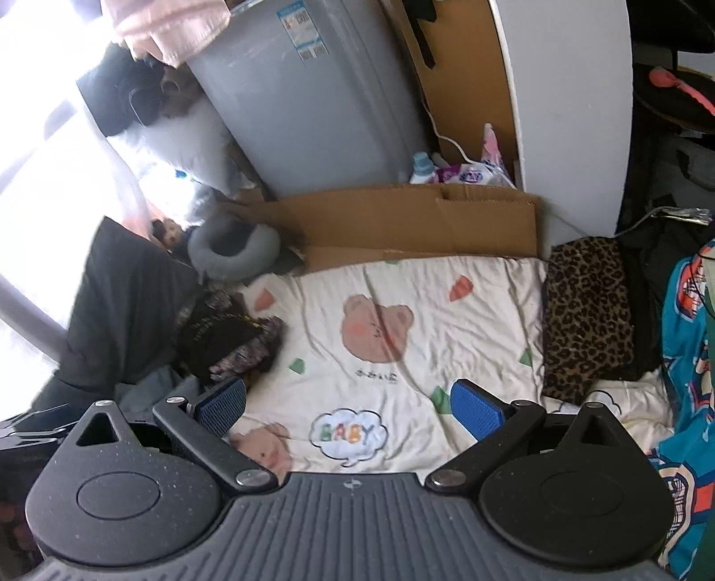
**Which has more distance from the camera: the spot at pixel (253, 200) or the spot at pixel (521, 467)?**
The spot at pixel (253, 200) is the farther one.

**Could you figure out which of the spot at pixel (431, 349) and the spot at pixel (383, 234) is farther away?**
The spot at pixel (383, 234), it's more distant.

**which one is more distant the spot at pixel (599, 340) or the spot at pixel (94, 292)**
The spot at pixel (94, 292) is farther.

